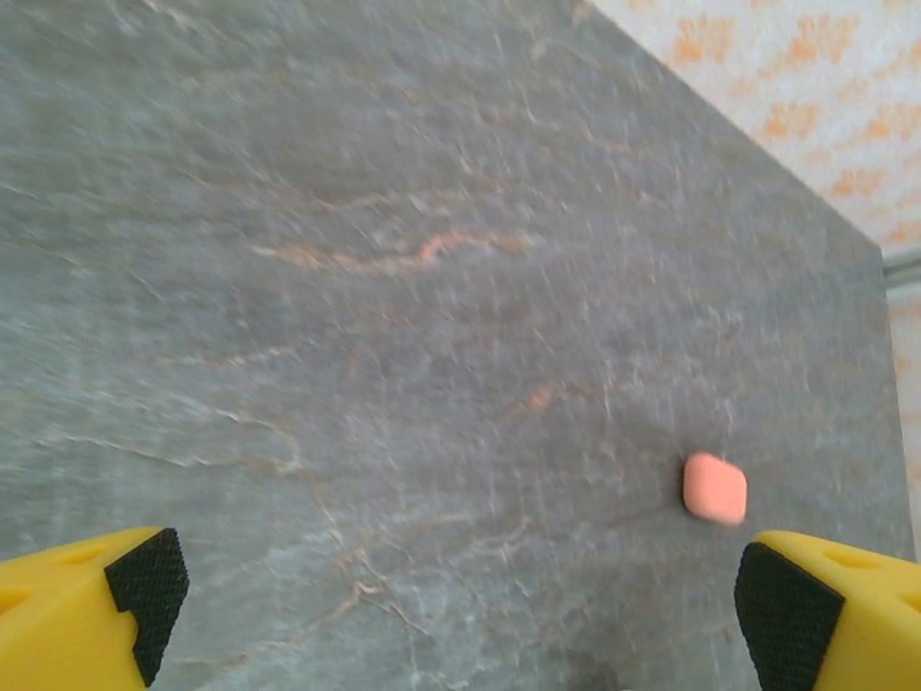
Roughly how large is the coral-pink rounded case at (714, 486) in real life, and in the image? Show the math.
Physical size ≈ 4.6 cm
Endpoints: (714, 455), (714, 520)
Size in the image = 520 − 455 = 65 px
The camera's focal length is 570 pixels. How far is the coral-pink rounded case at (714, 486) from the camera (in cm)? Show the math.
Distance = focal length × physical size / size in the image = 570 × 4.6 / 65 = 40.3 cm
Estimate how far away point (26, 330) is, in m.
0.212
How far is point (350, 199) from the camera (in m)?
0.302
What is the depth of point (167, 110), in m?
0.257
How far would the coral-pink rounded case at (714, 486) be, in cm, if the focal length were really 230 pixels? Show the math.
Distance = focal length × physical size / size in the image = 230 × 4.6 / 65 = 16.3 cm
